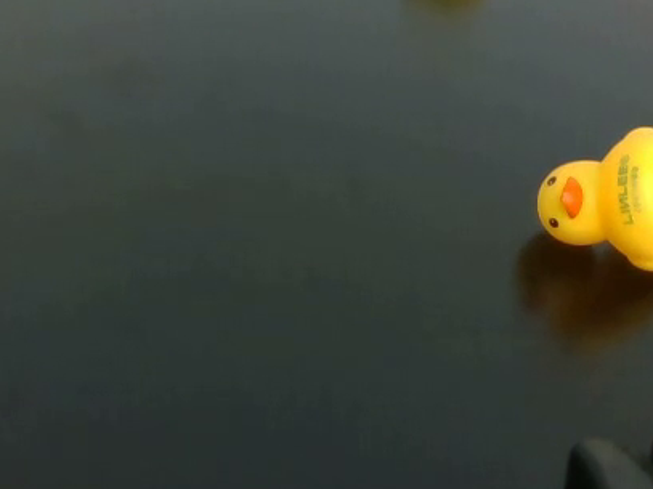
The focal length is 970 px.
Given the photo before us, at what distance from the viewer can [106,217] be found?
0.322 meters

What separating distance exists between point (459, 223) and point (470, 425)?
94 millimetres

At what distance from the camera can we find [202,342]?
0.284 m

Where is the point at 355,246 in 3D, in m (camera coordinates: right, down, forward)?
(0.010, 0.001, 0.330)

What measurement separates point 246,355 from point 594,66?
251 mm

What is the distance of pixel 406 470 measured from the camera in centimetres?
25.9

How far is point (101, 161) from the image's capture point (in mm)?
346

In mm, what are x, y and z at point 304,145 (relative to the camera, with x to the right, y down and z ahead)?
(-9, -38, 374)

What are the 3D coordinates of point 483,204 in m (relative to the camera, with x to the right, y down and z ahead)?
(0.057, -0.015, 0.360)

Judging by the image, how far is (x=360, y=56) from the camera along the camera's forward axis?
43.4 cm

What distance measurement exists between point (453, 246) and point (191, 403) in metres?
0.117

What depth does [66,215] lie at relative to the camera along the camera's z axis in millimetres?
319

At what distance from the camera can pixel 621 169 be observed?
321mm

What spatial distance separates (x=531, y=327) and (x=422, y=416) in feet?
0.185

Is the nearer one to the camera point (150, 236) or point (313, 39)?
point (150, 236)

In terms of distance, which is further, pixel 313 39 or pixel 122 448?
pixel 313 39

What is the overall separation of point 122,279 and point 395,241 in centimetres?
9.5

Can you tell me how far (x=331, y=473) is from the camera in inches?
10.02

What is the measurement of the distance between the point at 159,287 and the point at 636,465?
213 millimetres

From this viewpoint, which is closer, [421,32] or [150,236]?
[150,236]

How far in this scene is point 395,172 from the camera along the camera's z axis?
1.208ft
